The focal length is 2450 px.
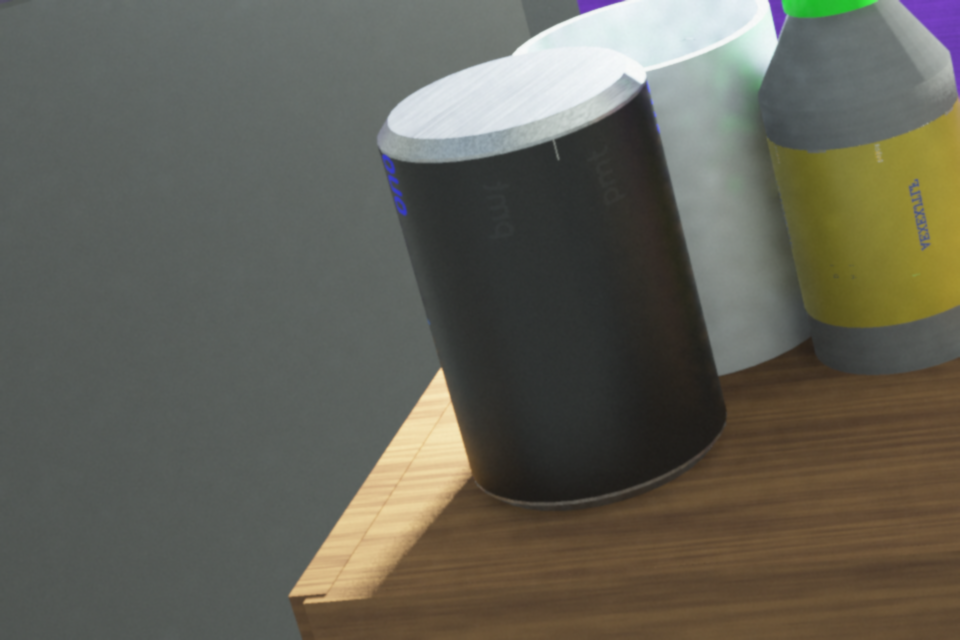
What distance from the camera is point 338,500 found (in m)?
2.273

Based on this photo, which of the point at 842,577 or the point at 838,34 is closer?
the point at 842,577

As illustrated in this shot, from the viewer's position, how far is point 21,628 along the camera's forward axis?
2.264 meters

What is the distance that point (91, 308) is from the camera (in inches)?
85.58

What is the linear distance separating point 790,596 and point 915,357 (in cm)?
10.8

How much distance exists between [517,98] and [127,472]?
1.630 metres

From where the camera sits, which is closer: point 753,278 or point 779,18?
point 753,278

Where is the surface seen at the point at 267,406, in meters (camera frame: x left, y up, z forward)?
(0.193, -0.079, 2.231)

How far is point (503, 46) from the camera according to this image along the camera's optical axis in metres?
2.156

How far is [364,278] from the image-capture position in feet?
7.237

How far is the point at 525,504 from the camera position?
66.7cm

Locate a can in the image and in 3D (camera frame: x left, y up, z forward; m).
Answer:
[555, 277], at (-0.020, 0.011, 0.635)

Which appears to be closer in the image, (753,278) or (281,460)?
(753,278)

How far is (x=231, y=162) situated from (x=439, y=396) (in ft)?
4.640

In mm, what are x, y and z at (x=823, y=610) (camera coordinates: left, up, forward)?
(-86, -72, 611)

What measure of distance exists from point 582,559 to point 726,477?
0.050 meters

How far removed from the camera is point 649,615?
62.6 cm

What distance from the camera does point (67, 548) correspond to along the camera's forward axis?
2245mm
